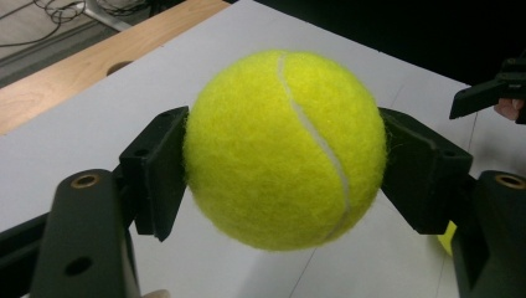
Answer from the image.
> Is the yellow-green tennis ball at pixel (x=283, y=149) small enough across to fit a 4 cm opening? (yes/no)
No.
